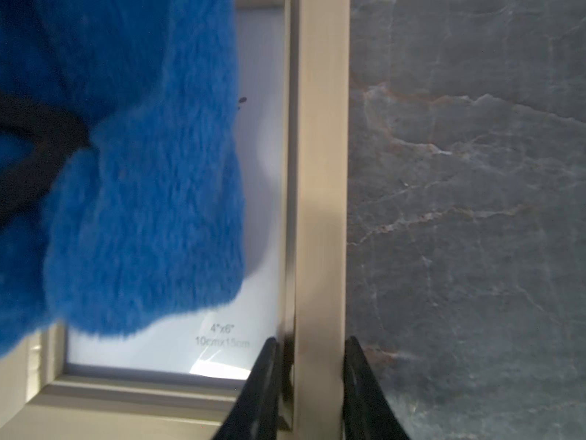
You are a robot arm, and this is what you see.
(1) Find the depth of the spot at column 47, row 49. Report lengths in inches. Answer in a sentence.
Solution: The spot at column 47, row 49 appears at a camera distance of 3.6 in.
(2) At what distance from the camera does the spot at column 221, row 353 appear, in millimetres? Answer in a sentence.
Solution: The distance between the lens and the spot at column 221, row 353 is 105 mm.
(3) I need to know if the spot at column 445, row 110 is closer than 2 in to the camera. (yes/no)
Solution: no
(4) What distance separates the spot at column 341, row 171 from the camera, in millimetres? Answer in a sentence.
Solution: The spot at column 341, row 171 appears at a camera distance of 79 mm.
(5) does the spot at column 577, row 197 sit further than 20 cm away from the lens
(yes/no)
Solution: no
